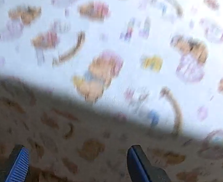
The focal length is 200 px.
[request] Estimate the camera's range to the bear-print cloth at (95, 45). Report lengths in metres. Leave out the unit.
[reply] 0.167
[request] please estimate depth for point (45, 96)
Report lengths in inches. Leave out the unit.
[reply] 5.8
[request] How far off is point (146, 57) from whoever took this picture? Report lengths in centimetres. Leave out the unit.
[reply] 16.5
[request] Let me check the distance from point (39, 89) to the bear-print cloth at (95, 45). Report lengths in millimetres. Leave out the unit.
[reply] 59
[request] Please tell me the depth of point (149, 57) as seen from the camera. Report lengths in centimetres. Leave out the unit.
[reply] 16.5
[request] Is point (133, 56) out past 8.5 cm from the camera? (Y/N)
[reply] Y.
